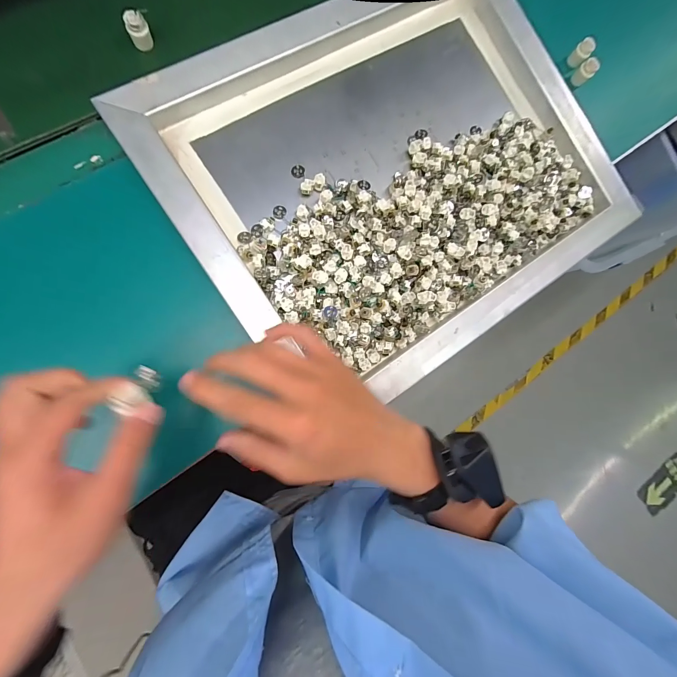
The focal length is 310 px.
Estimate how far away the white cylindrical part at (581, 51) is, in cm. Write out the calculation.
Opposite edges: (594, 39), (567, 66)
Physical size ≈ 5.3 cm
Apparent size = √((594 − 567)² + (66 − 39)²) = 38 px
Distance = focal length × physical size / apparent size = 310 × 5.3 / 38 = 43.2 cm
